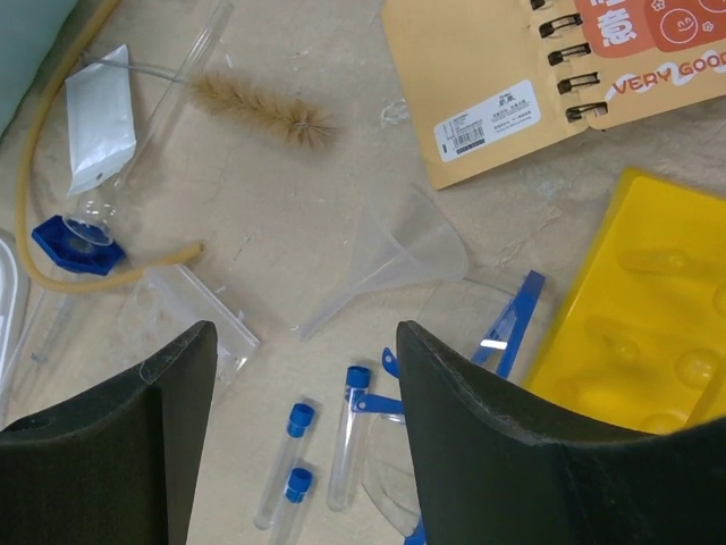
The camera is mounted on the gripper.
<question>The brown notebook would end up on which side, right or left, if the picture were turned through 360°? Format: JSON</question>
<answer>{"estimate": "right"}</answer>
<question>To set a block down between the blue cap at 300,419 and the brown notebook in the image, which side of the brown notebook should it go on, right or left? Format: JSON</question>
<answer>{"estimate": "left"}</answer>
